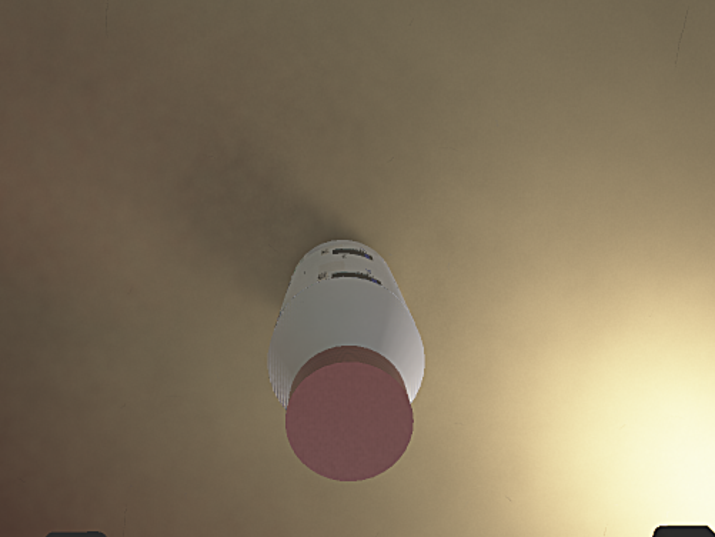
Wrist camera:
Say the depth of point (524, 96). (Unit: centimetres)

The camera is 28.4 cm from point (524, 96).

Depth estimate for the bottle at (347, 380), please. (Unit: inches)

Roughly 6.0 in.

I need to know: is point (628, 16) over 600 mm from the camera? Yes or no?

No

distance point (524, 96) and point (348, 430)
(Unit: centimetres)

18.5 cm

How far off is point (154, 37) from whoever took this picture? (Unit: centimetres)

27.5 cm, roughly.

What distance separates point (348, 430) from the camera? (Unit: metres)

Maybe 0.154 m.

